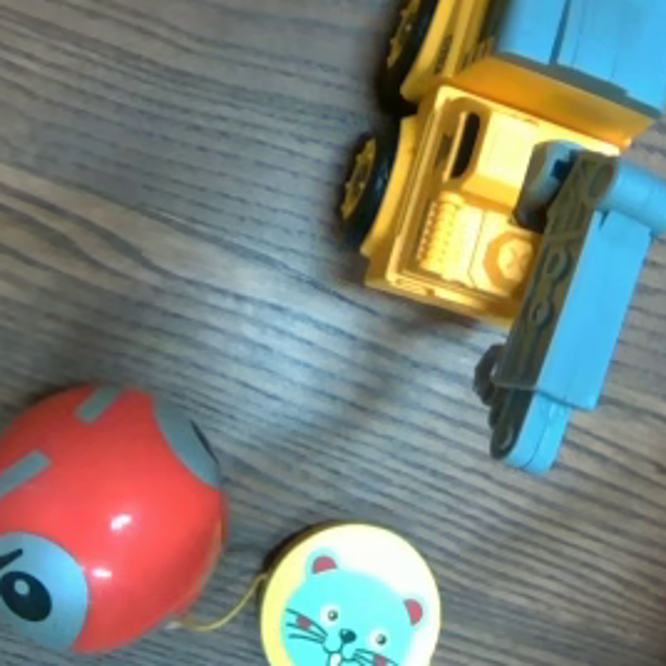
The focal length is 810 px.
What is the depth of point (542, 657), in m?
0.236
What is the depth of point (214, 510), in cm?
17.7
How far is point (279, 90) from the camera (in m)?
0.225
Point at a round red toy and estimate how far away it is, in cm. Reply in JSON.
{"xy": [98, 498], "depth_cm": 16.2}
